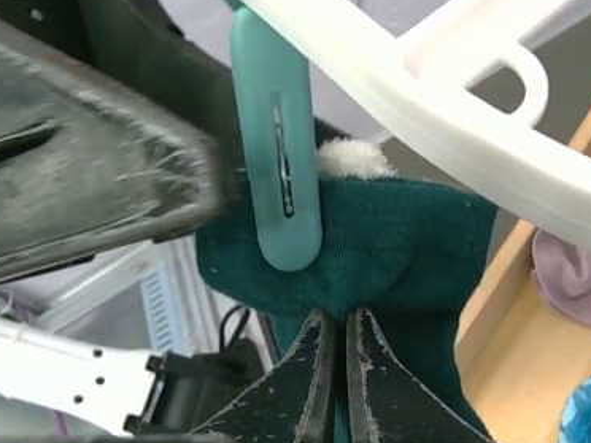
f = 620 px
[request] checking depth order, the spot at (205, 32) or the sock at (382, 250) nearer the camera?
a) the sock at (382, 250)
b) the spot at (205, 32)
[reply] a
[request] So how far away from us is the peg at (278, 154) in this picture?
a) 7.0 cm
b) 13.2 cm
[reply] b
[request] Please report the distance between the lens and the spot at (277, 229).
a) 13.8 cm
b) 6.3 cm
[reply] a
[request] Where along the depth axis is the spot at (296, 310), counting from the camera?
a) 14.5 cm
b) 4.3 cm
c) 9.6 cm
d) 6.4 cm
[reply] a
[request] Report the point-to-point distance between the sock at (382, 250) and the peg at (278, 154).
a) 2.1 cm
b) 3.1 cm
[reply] b
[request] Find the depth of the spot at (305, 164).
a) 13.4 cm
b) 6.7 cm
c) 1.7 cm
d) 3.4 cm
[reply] a
